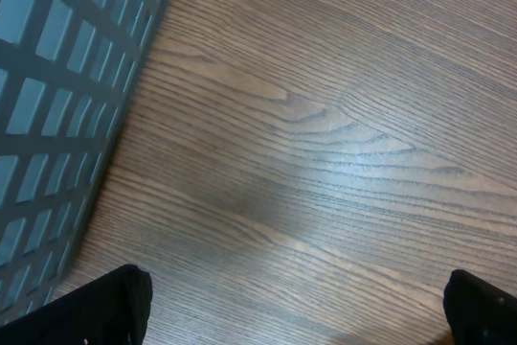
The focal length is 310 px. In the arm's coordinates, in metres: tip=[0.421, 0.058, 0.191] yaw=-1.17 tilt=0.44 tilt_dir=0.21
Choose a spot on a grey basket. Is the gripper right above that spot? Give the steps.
Grey basket: at (69, 44)
Spot straight below the gripper: (274, 203)
Offset right in the picture ≈ -0.105 m
Offset up in the picture ≈ 0.093 m
Picture right, in the arm's axes = (cos(yaw), sin(yaw)) = (cos(-1.17), sin(-1.17)) = (0.390, -0.921)
Picture up, in the arm's axes = (-sin(yaw), cos(yaw)) = (0.921, 0.390)
Move = offset right * picture right + offset up * picture up = -0.105 * (0.390, -0.921) + 0.093 * (0.921, 0.390) = (0.045, 0.133) m
Target = tip + move = (0.421, 0.058) + (0.045, 0.133) = (0.466, 0.191) m
Distance to move = sqrt(0.045^2 + 0.133^2) = 0.140 m
Lined up (within 0.02 m)? 0.140 >= 0.02, so no
